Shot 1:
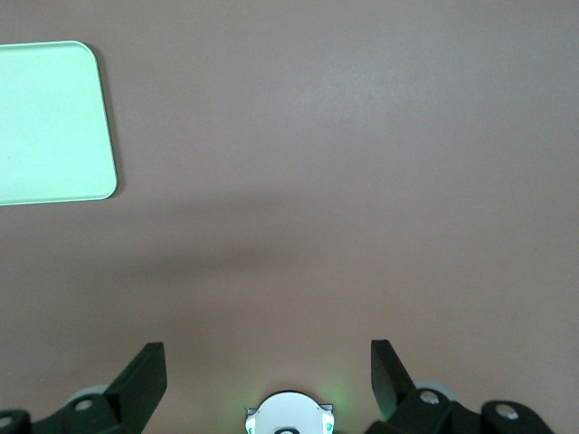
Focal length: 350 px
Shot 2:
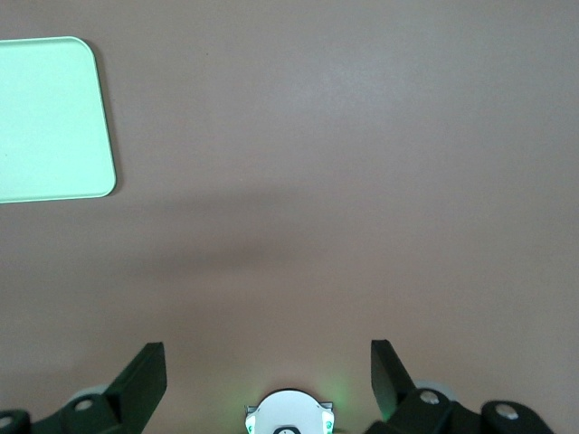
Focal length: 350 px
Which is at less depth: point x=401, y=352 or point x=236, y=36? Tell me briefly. It's point x=236, y=36.
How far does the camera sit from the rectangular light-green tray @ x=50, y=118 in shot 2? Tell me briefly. Roughly 23.6 inches from the viewpoint.
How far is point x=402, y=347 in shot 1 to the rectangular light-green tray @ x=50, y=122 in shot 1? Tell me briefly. About 30.8 inches.
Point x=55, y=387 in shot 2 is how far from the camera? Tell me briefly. 28.9 inches from the camera.
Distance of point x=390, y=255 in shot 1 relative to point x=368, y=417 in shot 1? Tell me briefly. I'd say 14.4 inches.
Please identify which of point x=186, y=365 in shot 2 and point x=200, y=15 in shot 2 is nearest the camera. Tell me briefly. Point x=200, y=15 in shot 2.
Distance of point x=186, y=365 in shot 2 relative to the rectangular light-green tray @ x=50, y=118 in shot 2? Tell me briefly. Somewhere around 20.9 inches.
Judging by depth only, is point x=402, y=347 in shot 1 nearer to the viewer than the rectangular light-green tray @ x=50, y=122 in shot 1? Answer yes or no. No
